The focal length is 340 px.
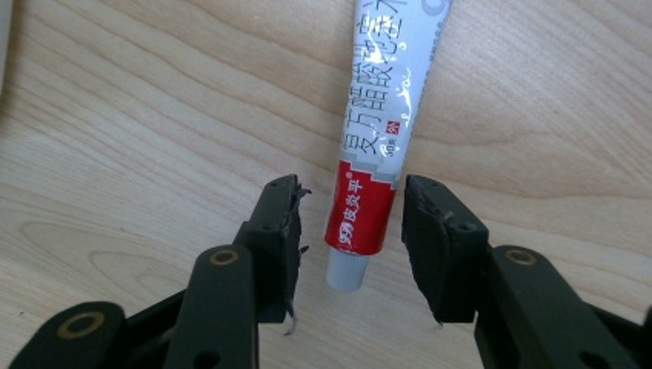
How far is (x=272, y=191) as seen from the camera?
8.8 centimetres

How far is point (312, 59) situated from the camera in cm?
10.8

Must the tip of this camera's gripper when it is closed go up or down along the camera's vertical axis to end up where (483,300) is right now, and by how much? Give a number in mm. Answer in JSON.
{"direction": "down", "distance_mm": 18}

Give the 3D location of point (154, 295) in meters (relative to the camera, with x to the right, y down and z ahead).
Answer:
(-0.075, 0.049, 0.147)

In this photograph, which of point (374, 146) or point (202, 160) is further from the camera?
point (202, 160)

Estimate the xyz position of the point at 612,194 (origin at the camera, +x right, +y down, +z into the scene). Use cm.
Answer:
(10.3, 0.4, 11.9)

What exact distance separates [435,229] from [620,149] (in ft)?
0.28

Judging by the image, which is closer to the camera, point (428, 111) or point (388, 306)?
point (428, 111)

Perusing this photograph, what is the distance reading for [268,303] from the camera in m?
0.07

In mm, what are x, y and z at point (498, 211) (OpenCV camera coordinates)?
(65, 10, 124)

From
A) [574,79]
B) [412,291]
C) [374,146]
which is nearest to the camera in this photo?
[374,146]

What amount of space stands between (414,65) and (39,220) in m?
0.16

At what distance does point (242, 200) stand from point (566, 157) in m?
0.12

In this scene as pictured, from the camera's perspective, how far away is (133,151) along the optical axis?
0.12 m

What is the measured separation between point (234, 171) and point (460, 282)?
0.09 metres

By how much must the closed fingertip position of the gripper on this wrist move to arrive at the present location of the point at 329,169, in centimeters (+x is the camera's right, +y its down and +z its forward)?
(-0.7, -1.2, 0.9)

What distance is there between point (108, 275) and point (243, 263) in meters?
0.11

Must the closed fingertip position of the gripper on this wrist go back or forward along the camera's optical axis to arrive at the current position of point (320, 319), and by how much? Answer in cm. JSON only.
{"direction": "forward", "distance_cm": 3.4}

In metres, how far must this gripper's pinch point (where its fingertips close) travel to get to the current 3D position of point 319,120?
0.03

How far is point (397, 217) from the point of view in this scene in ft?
0.39

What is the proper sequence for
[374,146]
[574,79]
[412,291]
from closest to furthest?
[374,146] → [574,79] → [412,291]

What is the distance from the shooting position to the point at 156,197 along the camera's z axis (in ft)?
0.42

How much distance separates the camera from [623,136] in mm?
112

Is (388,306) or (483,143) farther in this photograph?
(388,306)

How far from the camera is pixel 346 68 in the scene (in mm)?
109

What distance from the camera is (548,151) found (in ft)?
0.38
